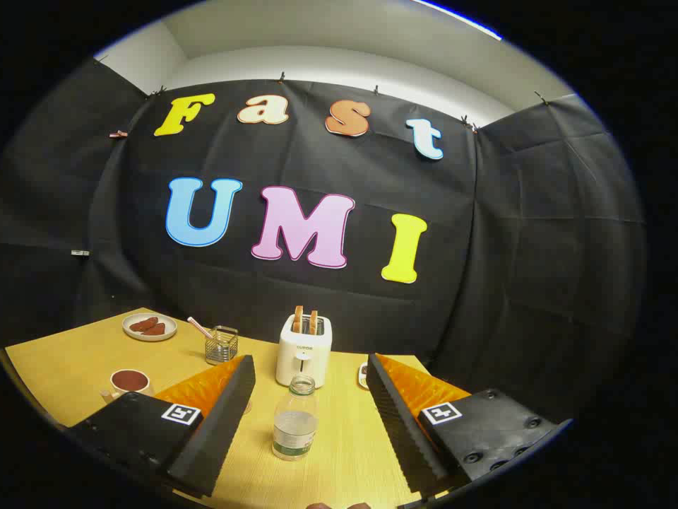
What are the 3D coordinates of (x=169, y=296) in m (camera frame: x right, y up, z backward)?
(-0.694, -0.195, -0.757)

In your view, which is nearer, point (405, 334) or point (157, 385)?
point (157, 385)

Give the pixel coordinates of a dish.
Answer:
(364, 375)

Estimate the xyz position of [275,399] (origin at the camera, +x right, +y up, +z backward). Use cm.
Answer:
(-13.2, -37.0, -40.3)

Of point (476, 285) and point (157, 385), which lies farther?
point (476, 285)

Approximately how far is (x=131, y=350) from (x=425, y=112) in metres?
1.694

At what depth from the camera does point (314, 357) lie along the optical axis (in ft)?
1.543

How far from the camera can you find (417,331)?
2.991 feet

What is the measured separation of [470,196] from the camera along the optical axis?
971 mm

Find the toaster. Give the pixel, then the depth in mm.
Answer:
[303, 348], 468 mm

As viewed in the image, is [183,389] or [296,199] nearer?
[183,389]

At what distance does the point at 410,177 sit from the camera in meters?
0.924

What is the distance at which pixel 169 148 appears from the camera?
761 millimetres

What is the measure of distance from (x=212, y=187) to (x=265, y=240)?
0.341 meters

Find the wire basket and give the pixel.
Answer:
(220, 343)

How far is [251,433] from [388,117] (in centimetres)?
136.9

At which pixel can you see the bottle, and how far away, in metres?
(295, 419), 0.206 metres

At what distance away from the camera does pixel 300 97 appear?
860 mm

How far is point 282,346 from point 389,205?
0.711m

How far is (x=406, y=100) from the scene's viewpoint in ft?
3.118

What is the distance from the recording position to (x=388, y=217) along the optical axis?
2.940 ft
